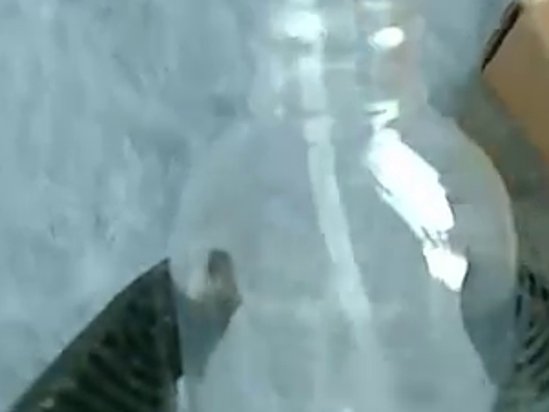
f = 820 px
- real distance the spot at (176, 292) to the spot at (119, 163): 0.12 metres
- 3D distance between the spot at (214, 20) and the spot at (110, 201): 0.06 metres
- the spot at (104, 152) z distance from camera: 0.23 metres
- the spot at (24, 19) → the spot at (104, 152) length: 0.05 metres
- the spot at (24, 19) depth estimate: 0.23 metres
